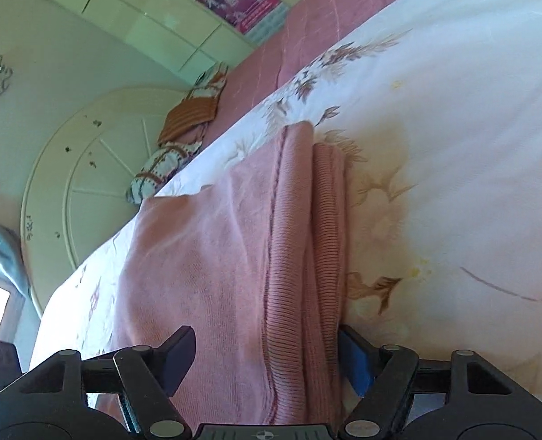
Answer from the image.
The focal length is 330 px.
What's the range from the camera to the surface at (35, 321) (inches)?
43.3
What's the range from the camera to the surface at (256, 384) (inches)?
4.9
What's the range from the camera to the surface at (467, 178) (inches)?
4.9
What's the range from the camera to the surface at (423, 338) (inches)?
4.4
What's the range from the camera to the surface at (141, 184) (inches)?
56.3
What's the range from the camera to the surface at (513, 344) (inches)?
3.2
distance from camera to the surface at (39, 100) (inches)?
57.7
